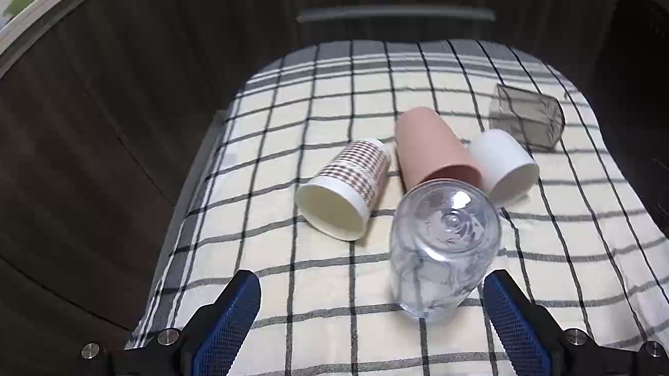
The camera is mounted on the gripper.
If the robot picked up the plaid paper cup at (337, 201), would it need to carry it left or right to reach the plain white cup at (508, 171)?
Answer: right
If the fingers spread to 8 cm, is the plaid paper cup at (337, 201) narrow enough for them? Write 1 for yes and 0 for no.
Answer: 1
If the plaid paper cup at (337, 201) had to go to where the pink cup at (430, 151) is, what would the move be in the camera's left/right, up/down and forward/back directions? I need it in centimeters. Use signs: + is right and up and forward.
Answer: (8.4, 4.6, 1.9)
